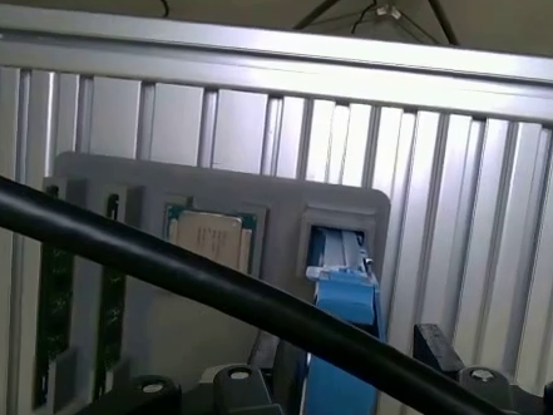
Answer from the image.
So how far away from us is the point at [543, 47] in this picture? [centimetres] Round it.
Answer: 104 centimetres
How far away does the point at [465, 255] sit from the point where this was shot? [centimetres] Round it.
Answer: 29 centimetres
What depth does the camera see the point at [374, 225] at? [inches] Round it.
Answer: 10 inches
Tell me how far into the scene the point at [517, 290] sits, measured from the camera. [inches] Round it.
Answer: 11 inches
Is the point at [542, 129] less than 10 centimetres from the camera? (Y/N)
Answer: N
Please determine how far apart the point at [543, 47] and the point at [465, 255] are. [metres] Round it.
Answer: 0.98 metres
